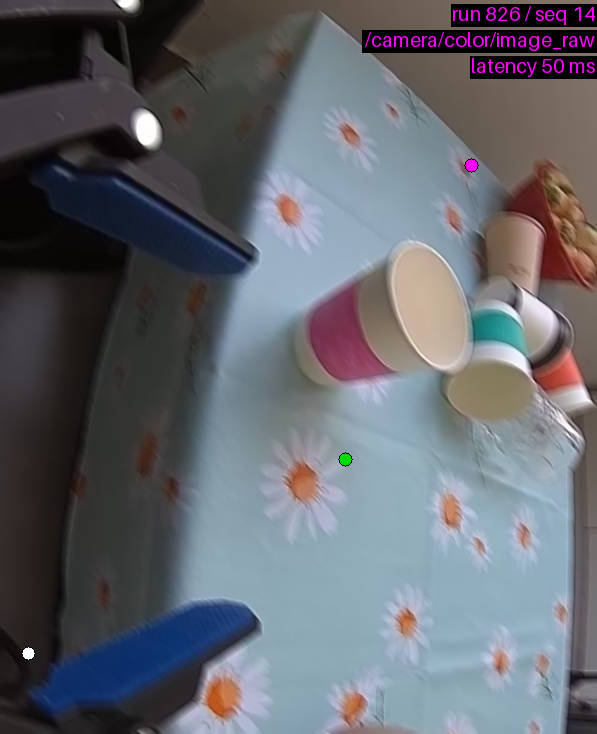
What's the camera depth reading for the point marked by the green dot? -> Roughly 0.33 meters
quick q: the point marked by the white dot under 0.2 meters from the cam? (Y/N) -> N
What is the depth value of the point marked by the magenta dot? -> Roughly 0.60 meters
